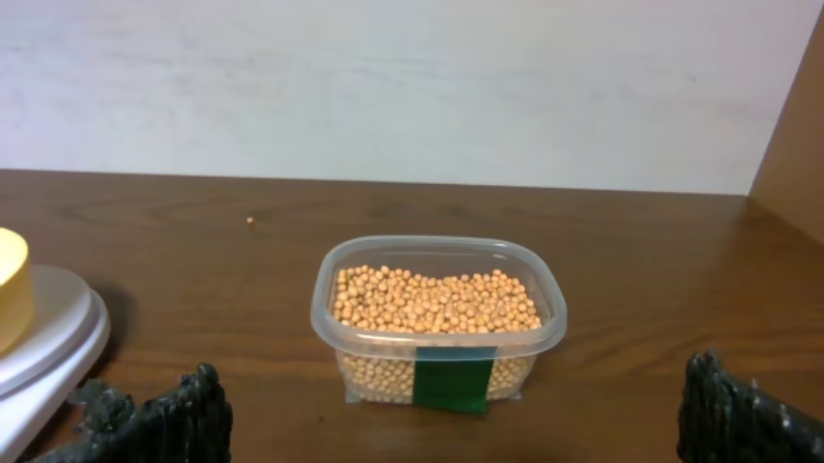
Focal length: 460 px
Please say if the white scale located at (51, 357) is on the left or right of the tool.
Left
What is the depth value of the white scale located at (51, 357)? A rough figure will do.
27 cm
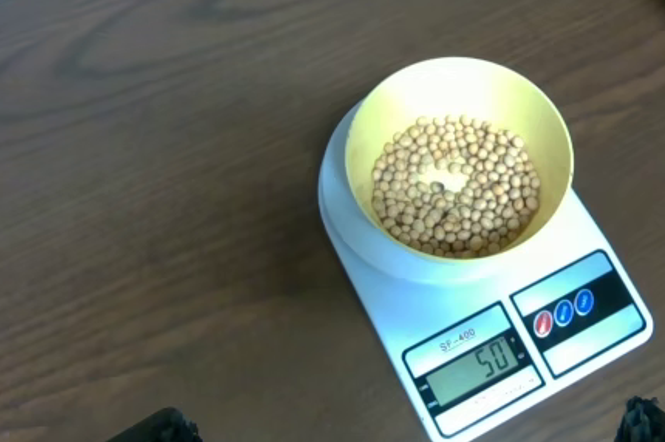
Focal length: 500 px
Please say if the white digital scale located at (500, 334) is on the left or right of the tool.
Right
What is the depth value of the yellow bowl located at (458, 87)? A rough figure will do.
29 cm
